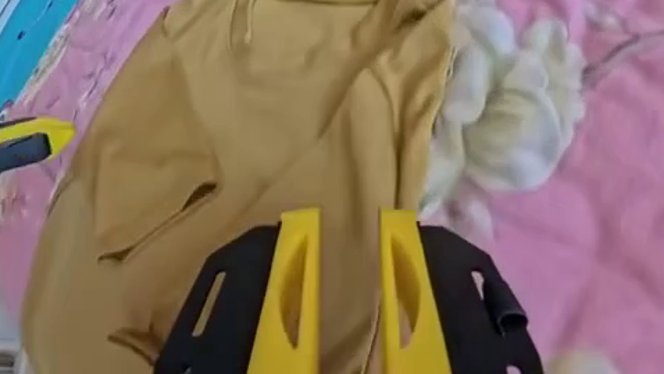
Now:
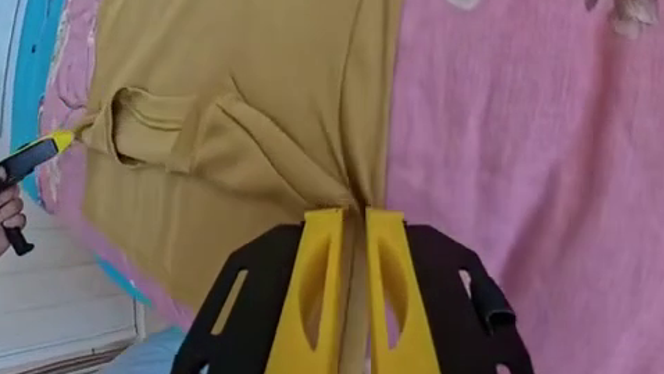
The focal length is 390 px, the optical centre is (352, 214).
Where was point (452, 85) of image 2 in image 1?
out of view
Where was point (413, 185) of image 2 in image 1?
out of view
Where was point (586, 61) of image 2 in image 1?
out of view
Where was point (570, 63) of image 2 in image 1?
out of view
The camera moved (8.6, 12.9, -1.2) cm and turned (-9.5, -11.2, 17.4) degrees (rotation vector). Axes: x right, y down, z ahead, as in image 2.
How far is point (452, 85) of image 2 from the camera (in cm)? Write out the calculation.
Match in image 1: out of view, so can't triangulate
Estimated depth ≈ 15.7 cm
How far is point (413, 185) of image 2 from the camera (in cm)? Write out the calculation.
Match in image 1: out of view, so can't triangulate
Estimated depth ≈ 17.4 cm
